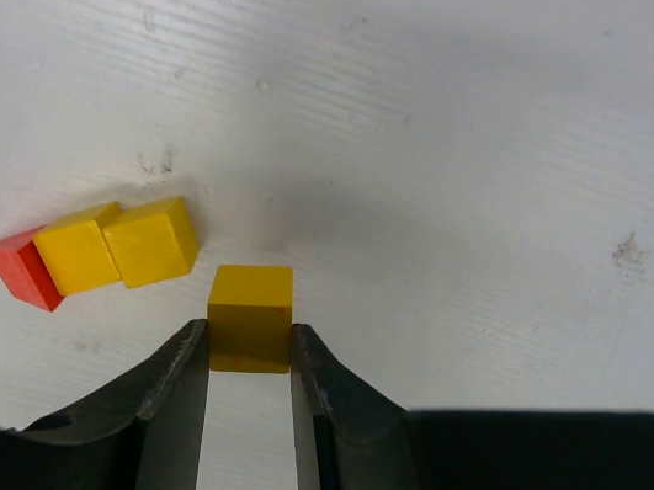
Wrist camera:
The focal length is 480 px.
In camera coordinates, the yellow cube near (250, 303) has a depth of 14 centimetres.
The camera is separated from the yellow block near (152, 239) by 17 centimetres.
